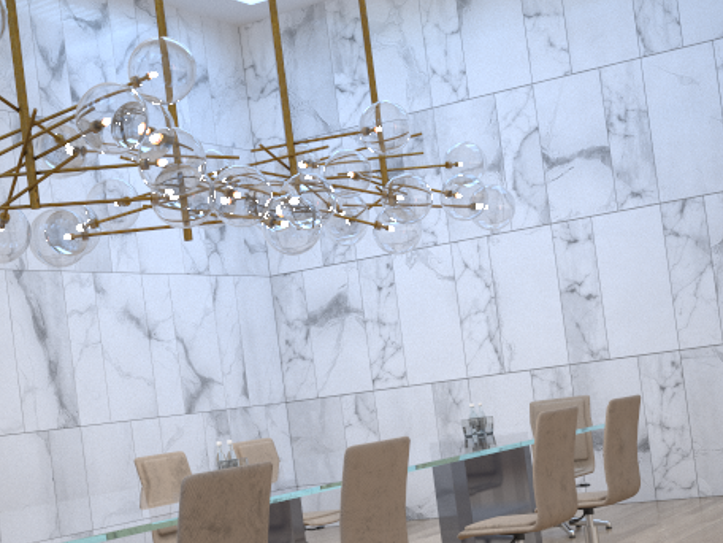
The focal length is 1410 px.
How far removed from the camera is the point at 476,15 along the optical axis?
12.8 meters

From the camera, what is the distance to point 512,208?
28.1 feet

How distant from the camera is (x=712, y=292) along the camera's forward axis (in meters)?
11.7

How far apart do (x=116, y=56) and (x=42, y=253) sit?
603 centimetres

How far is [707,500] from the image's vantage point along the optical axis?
37.2 feet

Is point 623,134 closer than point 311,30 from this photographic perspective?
Yes

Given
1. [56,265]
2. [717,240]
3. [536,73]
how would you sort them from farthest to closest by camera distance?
[536,73]
[717,240]
[56,265]

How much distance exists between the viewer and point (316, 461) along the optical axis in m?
8.46

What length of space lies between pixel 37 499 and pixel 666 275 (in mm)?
5471

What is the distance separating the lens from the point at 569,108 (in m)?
12.4

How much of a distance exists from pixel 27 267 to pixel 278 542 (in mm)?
5018

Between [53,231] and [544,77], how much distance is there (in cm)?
679

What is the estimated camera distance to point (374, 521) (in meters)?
5.38

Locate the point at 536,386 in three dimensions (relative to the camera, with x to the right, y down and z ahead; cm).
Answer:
(156, 102, 1246)

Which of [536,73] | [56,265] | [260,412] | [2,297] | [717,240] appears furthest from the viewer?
[260,412]

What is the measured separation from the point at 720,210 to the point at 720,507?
8.24 ft

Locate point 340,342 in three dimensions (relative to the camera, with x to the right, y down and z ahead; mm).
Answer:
(-205, 680, 13489)

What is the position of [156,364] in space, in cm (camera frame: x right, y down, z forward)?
(-177, 80, 1214)

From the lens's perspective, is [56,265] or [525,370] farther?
[525,370]

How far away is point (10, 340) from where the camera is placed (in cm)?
1068

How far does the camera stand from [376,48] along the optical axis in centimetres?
1334

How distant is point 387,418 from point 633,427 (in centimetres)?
542
